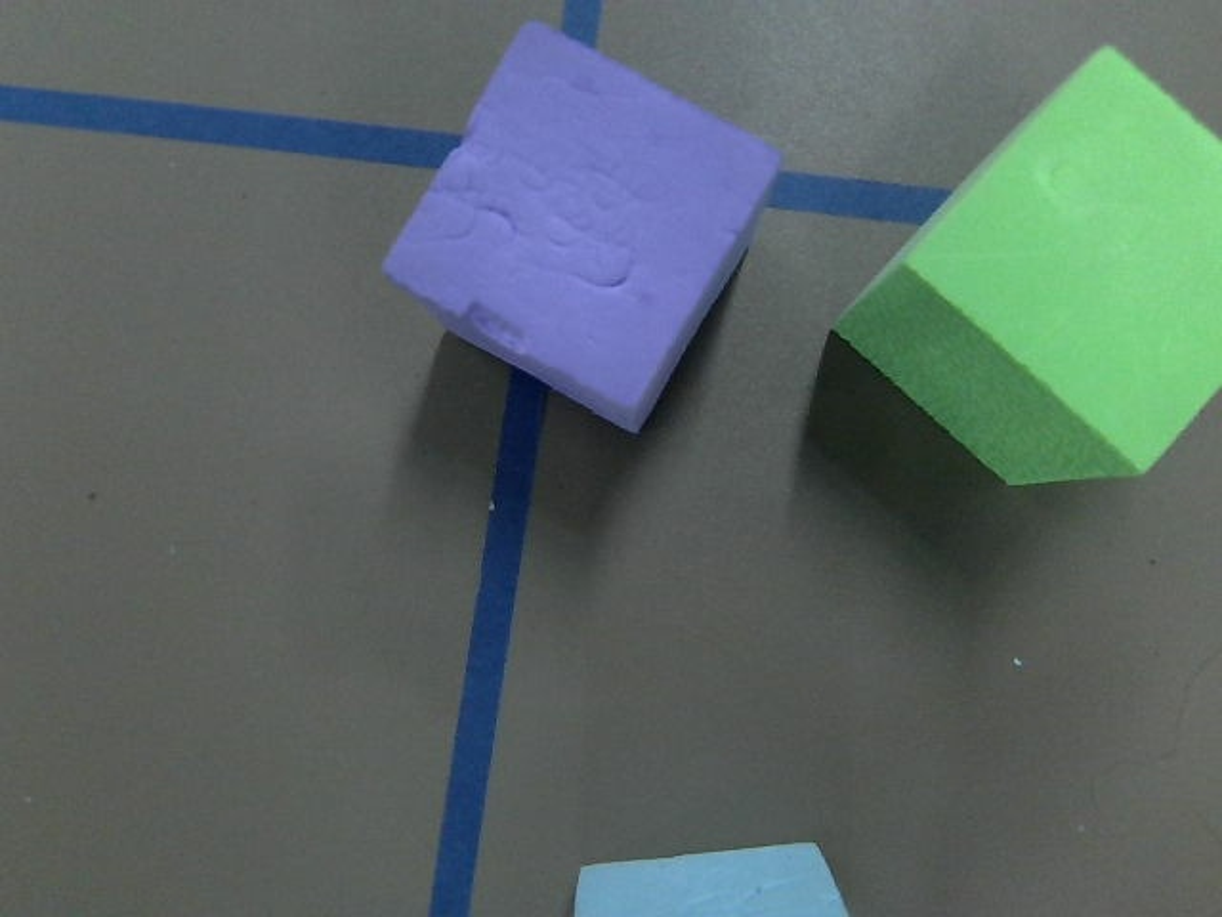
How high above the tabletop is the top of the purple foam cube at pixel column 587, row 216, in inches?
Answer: Around 2.3 in
